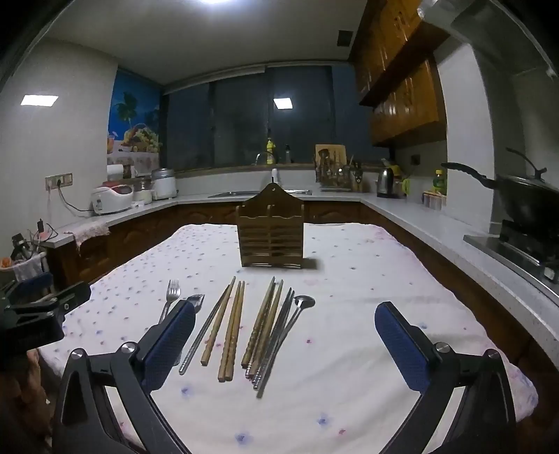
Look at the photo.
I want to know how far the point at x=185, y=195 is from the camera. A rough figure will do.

About 2.15 metres

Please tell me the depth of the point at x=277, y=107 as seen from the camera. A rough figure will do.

About 1.99 metres

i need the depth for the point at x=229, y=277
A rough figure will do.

About 0.44 metres

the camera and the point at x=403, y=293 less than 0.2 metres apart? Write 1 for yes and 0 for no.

0

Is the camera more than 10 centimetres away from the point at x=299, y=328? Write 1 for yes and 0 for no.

1

